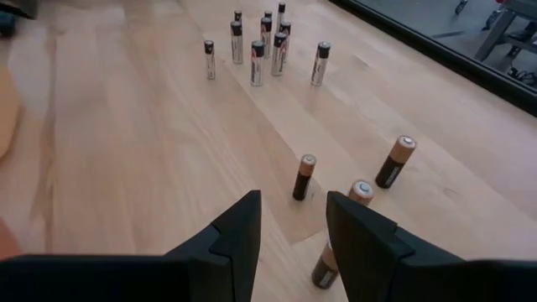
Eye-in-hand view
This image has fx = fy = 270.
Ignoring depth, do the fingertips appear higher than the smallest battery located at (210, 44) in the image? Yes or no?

No

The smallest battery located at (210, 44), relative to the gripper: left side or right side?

Left

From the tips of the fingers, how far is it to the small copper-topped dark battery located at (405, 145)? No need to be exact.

5 inches

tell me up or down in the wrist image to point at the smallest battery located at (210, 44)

Up

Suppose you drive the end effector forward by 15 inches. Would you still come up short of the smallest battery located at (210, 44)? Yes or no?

No

